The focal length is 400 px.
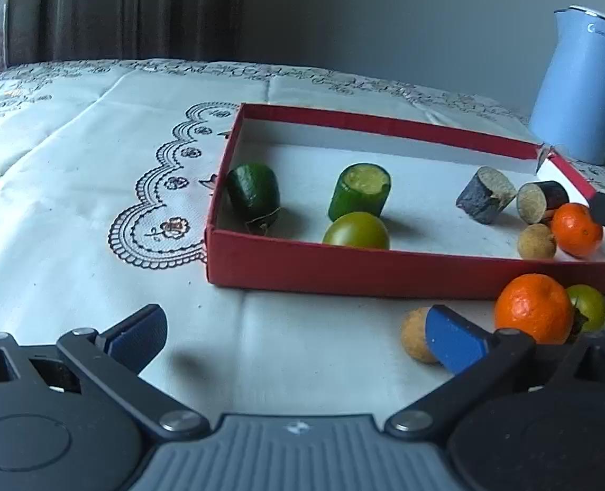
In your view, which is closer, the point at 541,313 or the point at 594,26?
the point at 541,313

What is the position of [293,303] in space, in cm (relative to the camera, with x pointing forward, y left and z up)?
(19.2, 0.4, -2.8)

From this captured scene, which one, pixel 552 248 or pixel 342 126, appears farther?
pixel 342 126

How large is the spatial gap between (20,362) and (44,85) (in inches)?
19.99

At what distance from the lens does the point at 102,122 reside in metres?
0.339

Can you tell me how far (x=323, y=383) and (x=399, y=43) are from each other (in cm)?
118.0

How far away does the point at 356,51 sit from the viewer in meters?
1.131

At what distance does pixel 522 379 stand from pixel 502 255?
0.607ft

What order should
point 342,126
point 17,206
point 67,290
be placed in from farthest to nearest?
point 342,126, point 17,206, point 67,290

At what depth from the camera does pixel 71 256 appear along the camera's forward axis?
0.192 m

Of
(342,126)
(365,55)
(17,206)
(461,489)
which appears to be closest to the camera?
(461,489)

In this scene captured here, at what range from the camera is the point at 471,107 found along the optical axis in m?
0.575

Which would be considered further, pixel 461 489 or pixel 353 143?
pixel 353 143

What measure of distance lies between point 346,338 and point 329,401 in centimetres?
3.6

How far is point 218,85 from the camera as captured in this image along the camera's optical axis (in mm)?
465

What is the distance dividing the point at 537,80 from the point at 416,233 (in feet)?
3.592

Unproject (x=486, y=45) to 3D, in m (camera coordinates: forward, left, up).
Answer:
(0.990, -0.566, 0.596)

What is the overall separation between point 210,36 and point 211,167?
107.7 centimetres

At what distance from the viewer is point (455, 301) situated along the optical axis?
204 mm

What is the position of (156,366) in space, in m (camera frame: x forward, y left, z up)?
(0.151, 0.060, -0.051)

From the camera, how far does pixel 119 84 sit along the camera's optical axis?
439 mm

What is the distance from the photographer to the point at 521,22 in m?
0.904

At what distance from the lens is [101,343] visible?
0.096m
